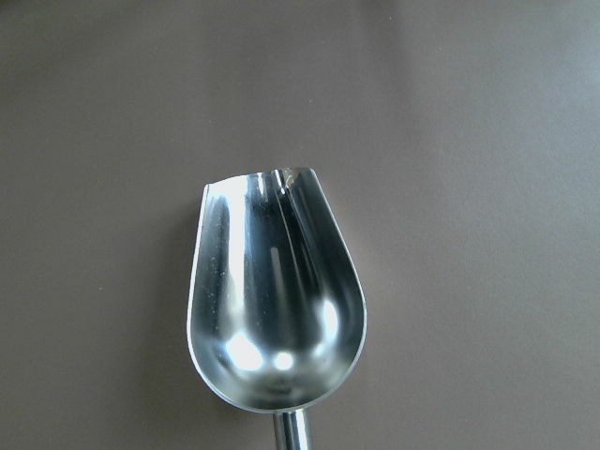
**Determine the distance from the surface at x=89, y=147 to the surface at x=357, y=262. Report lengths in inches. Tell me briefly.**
I'd say 8.1 inches.

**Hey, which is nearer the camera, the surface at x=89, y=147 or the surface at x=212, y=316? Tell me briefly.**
That would be the surface at x=212, y=316.

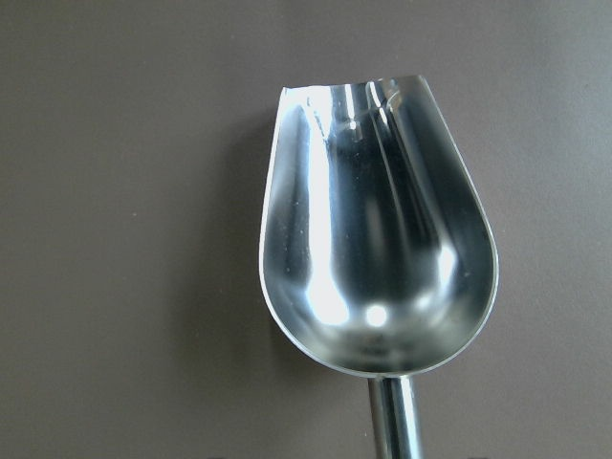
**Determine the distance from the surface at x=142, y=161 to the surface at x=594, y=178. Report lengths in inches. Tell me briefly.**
I'd say 9.3 inches.

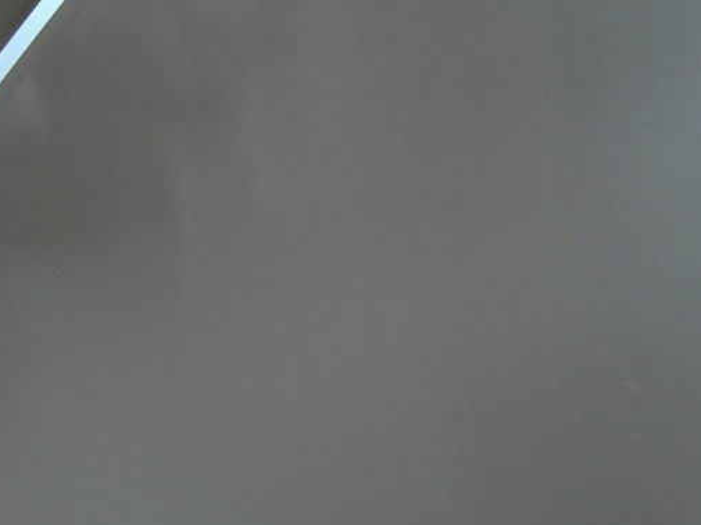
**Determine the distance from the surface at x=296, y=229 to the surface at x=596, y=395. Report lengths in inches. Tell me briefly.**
I'd say 7.5 inches.

